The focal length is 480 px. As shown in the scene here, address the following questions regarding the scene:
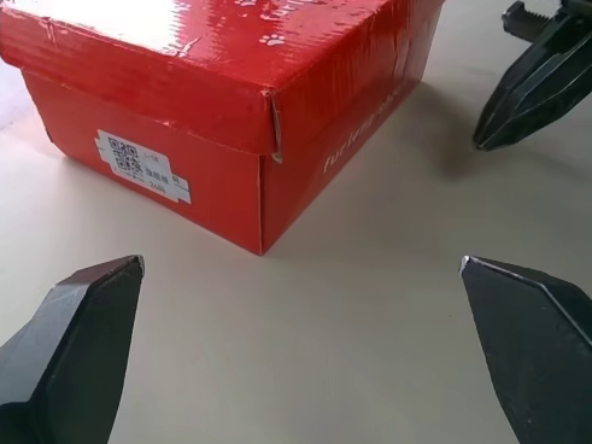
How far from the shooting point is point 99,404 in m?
0.073

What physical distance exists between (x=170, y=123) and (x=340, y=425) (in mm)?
106

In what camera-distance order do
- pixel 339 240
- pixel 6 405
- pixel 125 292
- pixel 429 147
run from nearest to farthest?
1. pixel 6 405
2. pixel 125 292
3. pixel 339 240
4. pixel 429 147

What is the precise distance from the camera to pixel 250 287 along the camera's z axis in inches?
6.73

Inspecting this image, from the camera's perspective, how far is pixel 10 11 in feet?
0.554

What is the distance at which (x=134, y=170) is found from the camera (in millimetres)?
183

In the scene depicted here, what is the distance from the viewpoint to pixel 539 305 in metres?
0.078

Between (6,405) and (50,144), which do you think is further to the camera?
(50,144)

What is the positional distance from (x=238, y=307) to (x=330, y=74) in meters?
0.084

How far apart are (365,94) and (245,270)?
0.086 m

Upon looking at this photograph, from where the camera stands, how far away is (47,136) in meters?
0.216

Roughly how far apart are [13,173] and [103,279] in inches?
6.18

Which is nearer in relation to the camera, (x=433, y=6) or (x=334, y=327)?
(x=334, y=327)

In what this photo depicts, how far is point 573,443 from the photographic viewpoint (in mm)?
69

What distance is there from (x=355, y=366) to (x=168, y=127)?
9.8 cm

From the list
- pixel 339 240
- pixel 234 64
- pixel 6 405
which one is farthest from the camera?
pixel 339 240

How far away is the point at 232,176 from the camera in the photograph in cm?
15.5

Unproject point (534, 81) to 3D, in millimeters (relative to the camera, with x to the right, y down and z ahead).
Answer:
(97, -57, 203)

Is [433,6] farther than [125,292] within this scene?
Yes

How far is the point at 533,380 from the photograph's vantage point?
0.259 ft

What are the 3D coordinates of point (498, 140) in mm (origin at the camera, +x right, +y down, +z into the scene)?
(87, -35, 213)

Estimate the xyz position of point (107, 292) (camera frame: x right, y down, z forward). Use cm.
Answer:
(-3.1, 1.2, 7.7)
